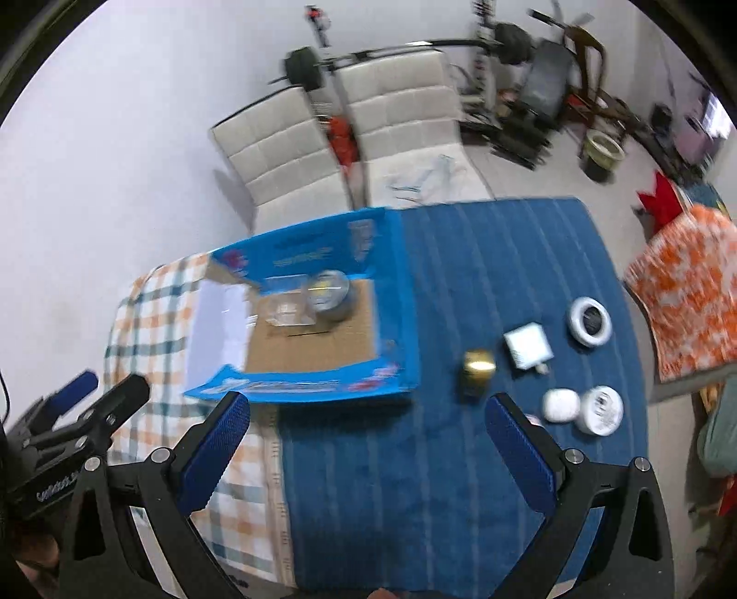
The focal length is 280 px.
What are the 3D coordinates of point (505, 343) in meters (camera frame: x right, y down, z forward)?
(0.204, 0.045, 0.382)

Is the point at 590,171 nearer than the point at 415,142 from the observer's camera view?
No

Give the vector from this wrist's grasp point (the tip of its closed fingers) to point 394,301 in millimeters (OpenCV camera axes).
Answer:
(35, -51, 228)

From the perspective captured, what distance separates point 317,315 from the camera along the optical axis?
1.419ft

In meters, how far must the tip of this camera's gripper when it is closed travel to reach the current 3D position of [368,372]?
0.259

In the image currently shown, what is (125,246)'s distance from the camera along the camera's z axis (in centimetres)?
61.3

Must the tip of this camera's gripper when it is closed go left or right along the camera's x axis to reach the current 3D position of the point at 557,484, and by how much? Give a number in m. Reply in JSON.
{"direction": "right", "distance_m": 0.053}

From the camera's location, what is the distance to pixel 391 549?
12.03 inches

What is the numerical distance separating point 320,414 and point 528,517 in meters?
0.355

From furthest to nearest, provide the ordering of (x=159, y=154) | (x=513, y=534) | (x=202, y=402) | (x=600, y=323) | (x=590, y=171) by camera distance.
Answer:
(x=590, y=171) > (x=159, y=154) > (x=202, y=402) > (x=600, y=323) > (x=513, y=534)

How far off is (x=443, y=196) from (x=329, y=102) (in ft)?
4.469

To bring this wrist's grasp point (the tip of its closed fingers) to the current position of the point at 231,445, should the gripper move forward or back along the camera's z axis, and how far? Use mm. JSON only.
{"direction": "back", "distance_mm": 38}

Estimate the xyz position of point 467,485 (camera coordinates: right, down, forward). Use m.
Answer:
(0.139, 0.238, 0.322)

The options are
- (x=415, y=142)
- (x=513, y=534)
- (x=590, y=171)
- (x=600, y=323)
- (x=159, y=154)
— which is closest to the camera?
(x=513, y=534)

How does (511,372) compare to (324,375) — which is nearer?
(511,372)

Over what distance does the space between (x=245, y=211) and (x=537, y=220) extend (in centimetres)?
128.9

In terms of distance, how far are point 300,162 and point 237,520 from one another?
1154 millimetres

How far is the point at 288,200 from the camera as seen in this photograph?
1083 mm

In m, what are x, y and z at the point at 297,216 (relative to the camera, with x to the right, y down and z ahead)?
(-0.264, -0.370, 1.026)

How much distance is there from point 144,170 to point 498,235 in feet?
3.467

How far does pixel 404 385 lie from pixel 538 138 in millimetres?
1664

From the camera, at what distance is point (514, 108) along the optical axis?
114.9cm

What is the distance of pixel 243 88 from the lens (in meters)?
1.144

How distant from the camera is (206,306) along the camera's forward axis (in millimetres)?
433

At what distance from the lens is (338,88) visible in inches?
30.17

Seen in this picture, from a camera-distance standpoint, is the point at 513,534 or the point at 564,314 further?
the point at 564,314

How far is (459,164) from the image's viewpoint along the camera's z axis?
918 mm
